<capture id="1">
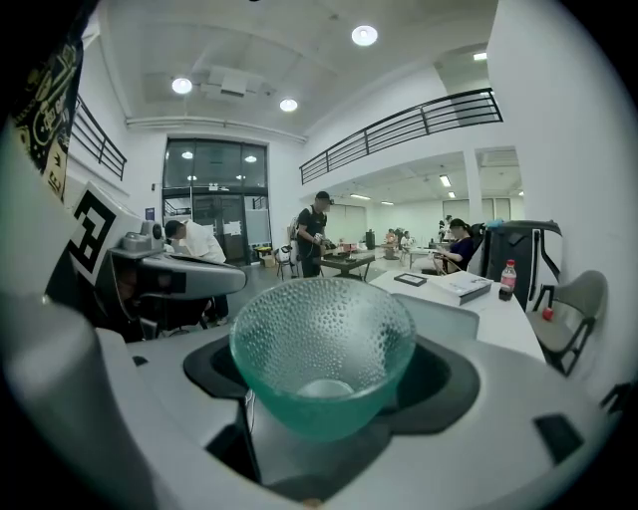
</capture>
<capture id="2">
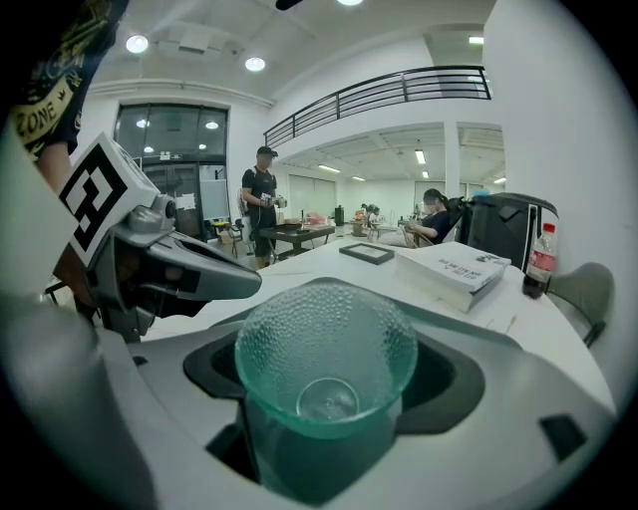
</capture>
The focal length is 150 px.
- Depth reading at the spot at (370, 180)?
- Roughly 5.66 m from the viewpoint.
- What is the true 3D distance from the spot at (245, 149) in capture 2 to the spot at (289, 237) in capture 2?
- Roughly 4.89 m in a straight line.
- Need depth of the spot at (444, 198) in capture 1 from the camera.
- Looks like 4.85 m.
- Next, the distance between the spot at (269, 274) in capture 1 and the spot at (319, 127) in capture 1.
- roughly 5.35 m
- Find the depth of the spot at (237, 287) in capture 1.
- Its depth is about 0.14 m.
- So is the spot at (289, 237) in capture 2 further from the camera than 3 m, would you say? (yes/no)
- no
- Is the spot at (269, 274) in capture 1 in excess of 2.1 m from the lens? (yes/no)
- yes
